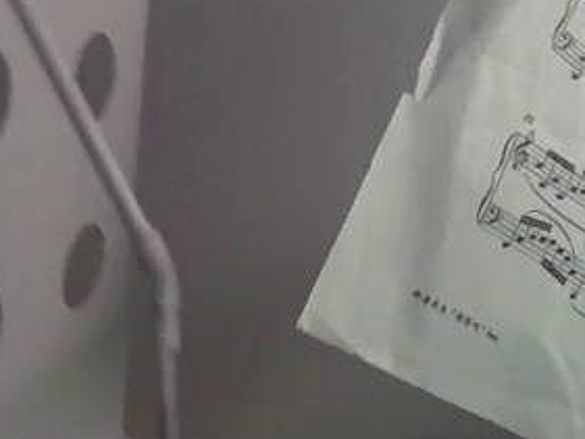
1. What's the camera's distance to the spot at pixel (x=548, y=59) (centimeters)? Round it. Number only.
18
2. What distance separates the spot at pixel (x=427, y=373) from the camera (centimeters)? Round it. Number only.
19
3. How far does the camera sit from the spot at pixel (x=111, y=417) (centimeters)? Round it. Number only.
21
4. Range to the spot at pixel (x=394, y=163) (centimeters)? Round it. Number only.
17
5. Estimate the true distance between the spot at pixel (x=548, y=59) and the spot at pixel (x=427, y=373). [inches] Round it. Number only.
3
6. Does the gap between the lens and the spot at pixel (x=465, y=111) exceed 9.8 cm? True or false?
True.
